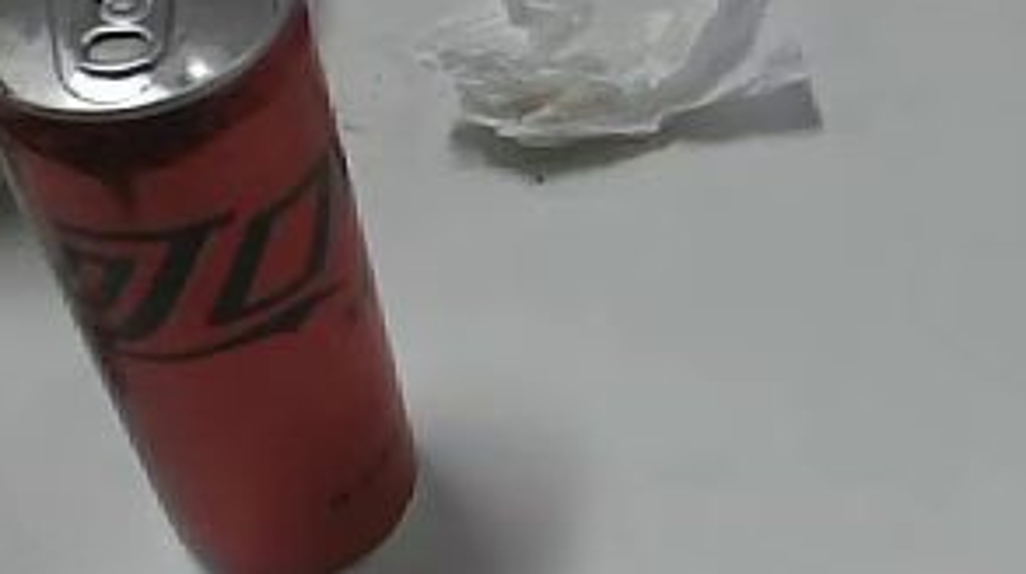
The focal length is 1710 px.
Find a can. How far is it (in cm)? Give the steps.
Location: (138, 43)
Edge pixels: (64, 295), (349, 178)
Span in the image = sqrt((349 - 64)^2 + (295 - 178)^2) = 308 px
Real span ≈ 5.4 cm
Distance = focal length * real span / span in the image = 1710 * 5.4 / 308 = 30.0 cm
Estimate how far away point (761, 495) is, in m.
0.40
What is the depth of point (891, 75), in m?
0.48
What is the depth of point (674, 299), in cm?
43.2
